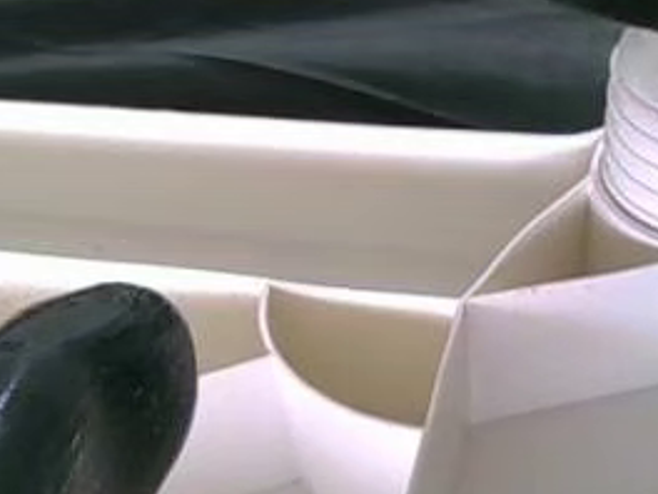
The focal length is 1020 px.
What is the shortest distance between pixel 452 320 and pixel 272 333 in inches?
1.21

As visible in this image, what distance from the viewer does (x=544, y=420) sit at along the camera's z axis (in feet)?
0.58

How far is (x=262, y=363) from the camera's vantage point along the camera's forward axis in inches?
6.45

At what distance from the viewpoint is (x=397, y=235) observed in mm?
209

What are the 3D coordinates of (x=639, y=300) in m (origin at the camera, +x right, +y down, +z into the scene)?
(0.053, 0.009, 0.172)

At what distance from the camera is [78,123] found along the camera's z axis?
0.22 metres

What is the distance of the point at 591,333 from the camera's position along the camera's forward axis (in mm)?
174

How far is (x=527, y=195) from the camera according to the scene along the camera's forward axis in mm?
201

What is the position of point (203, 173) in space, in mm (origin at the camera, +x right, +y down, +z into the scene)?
(-26, -16, 218)

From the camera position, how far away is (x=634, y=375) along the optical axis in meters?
0.18

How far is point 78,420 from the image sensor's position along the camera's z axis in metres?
0.07

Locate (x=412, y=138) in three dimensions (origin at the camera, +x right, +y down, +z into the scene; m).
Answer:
(0.017, -0.022, 0.205)

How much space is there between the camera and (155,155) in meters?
0.22

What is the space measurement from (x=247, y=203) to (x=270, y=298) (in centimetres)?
4.6

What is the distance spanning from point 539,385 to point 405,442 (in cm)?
3.3
